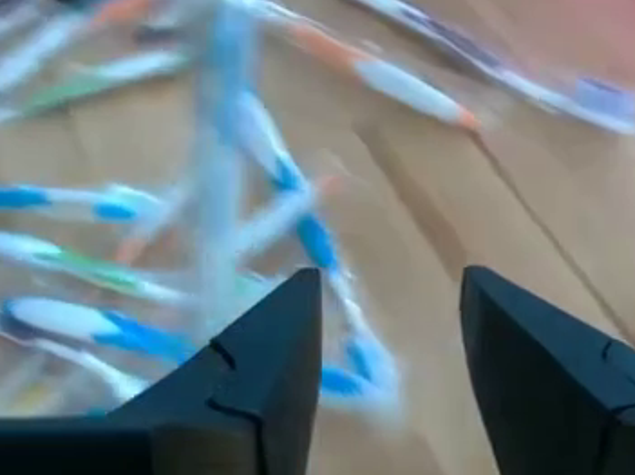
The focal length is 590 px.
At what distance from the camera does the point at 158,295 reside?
0.264 meters

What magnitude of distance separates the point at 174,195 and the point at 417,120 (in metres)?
0.124

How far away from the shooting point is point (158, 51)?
332 mm

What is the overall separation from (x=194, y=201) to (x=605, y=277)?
18.8 centimetres

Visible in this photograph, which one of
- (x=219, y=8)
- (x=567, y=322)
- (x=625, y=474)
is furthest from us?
(x=219, y=8)

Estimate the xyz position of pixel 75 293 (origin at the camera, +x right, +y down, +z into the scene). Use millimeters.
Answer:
(-111, 25, 279)

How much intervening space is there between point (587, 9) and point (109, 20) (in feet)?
0.880

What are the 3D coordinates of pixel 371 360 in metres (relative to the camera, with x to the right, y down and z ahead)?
(0.022, 0.048, 0.236)

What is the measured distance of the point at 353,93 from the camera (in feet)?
0.963

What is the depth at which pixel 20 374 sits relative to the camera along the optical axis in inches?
10.88

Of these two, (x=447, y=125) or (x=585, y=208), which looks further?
(x=447, y=125)

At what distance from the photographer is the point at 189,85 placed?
1.047 ft

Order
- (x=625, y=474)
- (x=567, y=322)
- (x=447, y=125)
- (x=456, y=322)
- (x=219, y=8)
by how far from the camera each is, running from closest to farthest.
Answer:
1. (x=625, y=474)
2. (x=567, y=322)
3. (x=456, y=322)
4. (x=447, y=125)
5. (x=219, y=8)

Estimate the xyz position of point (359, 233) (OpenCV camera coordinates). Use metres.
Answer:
(0.019, -0.002, 0.267)

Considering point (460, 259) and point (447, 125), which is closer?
point (460, 259)

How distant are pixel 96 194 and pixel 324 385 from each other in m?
0.158

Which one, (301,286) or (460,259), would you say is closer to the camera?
(301,286)

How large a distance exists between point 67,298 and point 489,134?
20.8 centimetres

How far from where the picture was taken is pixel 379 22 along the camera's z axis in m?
0.305

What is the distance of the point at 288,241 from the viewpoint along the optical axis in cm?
26.7

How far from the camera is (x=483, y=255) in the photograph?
25.0 cm

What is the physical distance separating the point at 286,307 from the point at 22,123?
308mm

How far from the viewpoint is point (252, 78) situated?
31.1 centimetres
